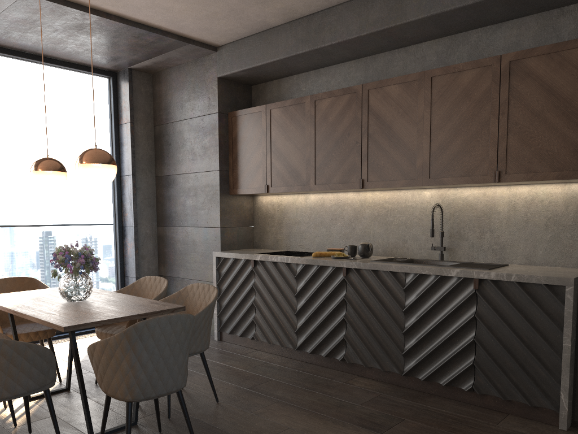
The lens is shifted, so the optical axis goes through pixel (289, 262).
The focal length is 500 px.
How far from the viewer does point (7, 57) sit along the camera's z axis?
5015 millimetres

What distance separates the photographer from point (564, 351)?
10.0 ft

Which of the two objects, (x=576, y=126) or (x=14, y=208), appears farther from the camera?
(x=14, y=208)

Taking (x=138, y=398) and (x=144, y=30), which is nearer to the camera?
(x=138, y=398)

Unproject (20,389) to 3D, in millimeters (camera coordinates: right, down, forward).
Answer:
(-1414, 665, 2625)

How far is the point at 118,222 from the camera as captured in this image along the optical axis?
19.6 ft

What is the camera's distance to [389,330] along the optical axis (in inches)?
154

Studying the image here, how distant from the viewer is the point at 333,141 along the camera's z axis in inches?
173

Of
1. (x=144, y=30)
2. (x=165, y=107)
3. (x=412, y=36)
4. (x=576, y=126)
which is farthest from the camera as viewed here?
(x=165, y=107)

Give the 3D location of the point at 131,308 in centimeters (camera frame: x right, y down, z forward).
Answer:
(-97, 28, 308)

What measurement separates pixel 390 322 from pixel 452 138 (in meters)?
1.46

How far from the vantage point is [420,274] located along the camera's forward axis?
3.68 metres

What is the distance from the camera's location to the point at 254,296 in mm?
4922

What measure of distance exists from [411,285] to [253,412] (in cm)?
148

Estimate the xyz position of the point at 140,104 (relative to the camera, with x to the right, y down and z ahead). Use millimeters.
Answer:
(-1737, -1849, 5844)

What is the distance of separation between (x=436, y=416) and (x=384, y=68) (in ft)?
9.66

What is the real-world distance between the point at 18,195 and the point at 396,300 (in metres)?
3.99

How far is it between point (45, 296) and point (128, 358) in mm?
1443

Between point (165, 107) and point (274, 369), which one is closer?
point (274, 369)

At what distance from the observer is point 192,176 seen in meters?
5.57

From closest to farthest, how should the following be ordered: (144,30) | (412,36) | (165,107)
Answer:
1. (412,36)
2. (144,30)
3. (165,107)

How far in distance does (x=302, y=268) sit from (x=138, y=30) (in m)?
2.62

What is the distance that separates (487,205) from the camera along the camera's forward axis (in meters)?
3.89
